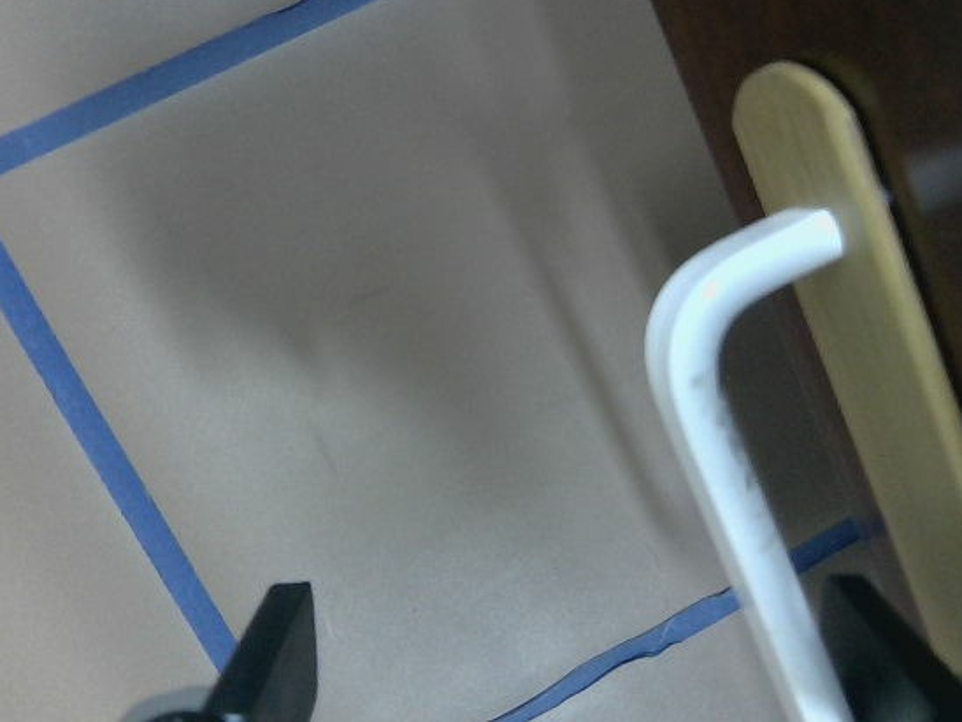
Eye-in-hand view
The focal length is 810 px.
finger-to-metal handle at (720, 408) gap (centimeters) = 6.1
